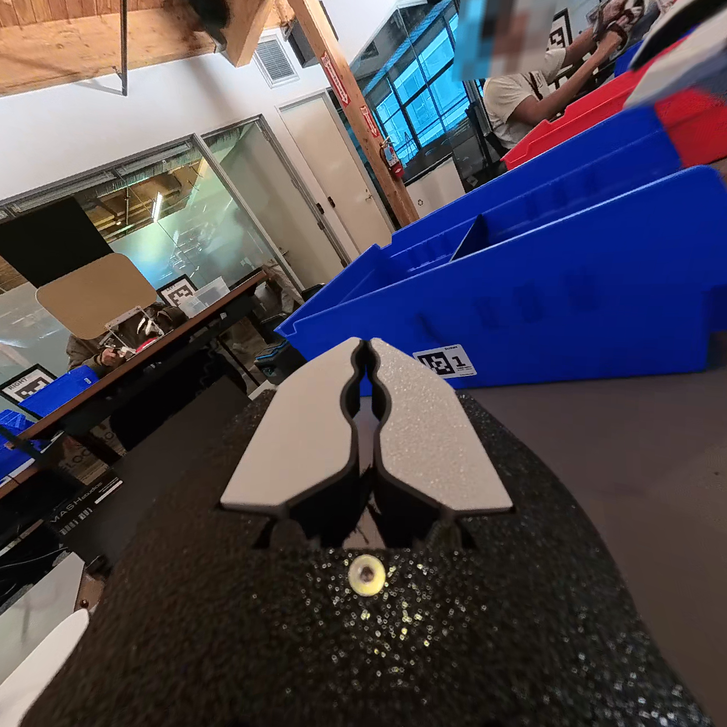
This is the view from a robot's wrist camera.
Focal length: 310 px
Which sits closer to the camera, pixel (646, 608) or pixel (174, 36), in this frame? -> Pixel (646, 608).
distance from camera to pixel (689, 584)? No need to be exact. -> 10 centimetres.
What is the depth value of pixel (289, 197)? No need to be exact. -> 417 centimetres.
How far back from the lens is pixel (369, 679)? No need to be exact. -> 4 centimetres.
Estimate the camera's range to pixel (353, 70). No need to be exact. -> 435 centimetres.
